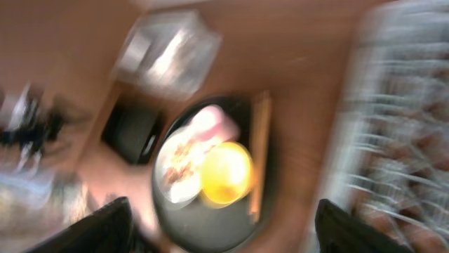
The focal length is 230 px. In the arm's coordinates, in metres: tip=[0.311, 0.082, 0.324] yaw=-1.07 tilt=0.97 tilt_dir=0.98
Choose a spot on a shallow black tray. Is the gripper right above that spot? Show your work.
Shallow black tray: pixel (206, 229)
Where the gripper would land: (343, 217)
Error right in the picture ≈ -0.271 m
Error up in the picture ≈ -0.022 m
Picture right, in the arm's axes = (cos(yaw), sin(yaw)) = (cos(-1.07), sin(-1.07)) = (0.480, -0.877)
Picture up, in the arm's axes = (-sin(yaw), cos(yaw)) = (0.877, 0.480)
Move = error right · picture right + error up · picture up = -0.271 · (0.480, -0.877) + (-0.022) · (0.877, 0.480) = (-0.149, 0.227) m
Goal = tip + move = (0.311, 0.082) + (-0.149, 0.227) = (0.162, 0.309) m
Length of the move = √((-0.149)² + 0.227²) = 0.272 m
Lined up (within 0.02 m)? 0.272 ≥ 0.02, so no
